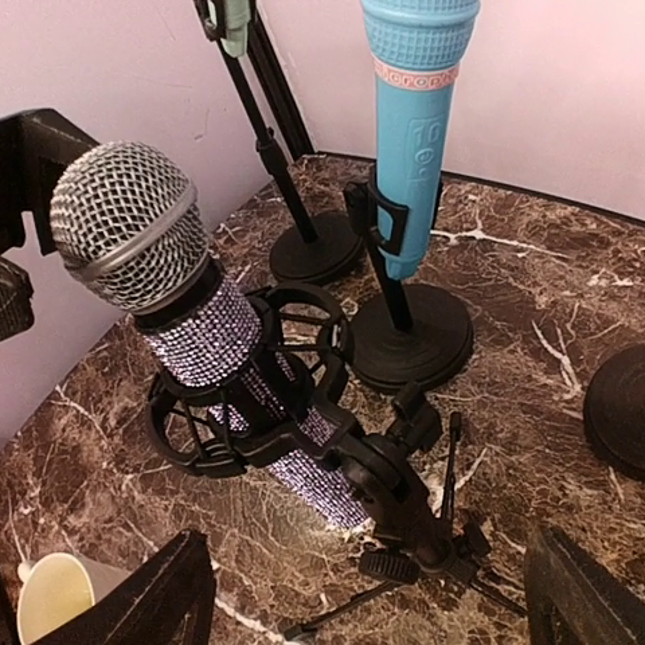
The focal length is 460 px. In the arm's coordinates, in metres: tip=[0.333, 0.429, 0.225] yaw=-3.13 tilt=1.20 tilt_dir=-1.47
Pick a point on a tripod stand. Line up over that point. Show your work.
Tripod stand: pixel (411, 538)
Where the gripper would land: (451, 627)
Error right in the picture ≈ 0.002 m
Error up in the picture ≈ 0.019 m
Picture right, in the arm's axes = (cos(yaw), sin(yaw)) = (cos(-3.13), sin(-3.13)) = (-1.000, -0.012)
Picture up, in the arm's axes = (-sin(yaw), cos(yaw)) = (0.012, -1.000)
Move = error right × picture right + error up × picture up = 0.002 × (-1.000, -0.012) + 0.019 × (0.012, -1.000) = (-0.002, -0.019) m
Goal = tip + move = (0.333, 0.429) + (-0.002, -0.019) = (0.331, 0.410) m
Distance to move = √((-0.002)² + (-0.019)²) = 0.019 m
Lined up before moving (within 0.02 m)? 0.019 < 0.02, so yes
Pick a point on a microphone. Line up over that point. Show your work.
Microphone: pixel (128, 229)
Where the gripper would land: (451, 627)
Error right in the picture ≈ -0.058 m
Error up in the picture ≈ 0.076 m
Picture right, in the arm's axes = (cos(yaw), sin(yaw)) = (cos(-3.13), sin(-3.13)) = (-1.000, -0.012)
Picture up, in the arm's axes = (-sin(yaw), cos(yaw)) = (0.012, -1.000)
Move = error right × picture right + error up × picture up = -0.058 × (-1.000, -0.012) + 0.076 × (0.012, -1.000) = (0.059, -0.075) m
Goal = tip + move = (0.333, 0.429) + (0.059, -0.075) = (0.392, 0.354) m
Distance to move = √(0.059² + (-0.075)²) = 0.095 m
Lined up before moving (within 0.02 m)? 0.095 ≥ 0.02, so no
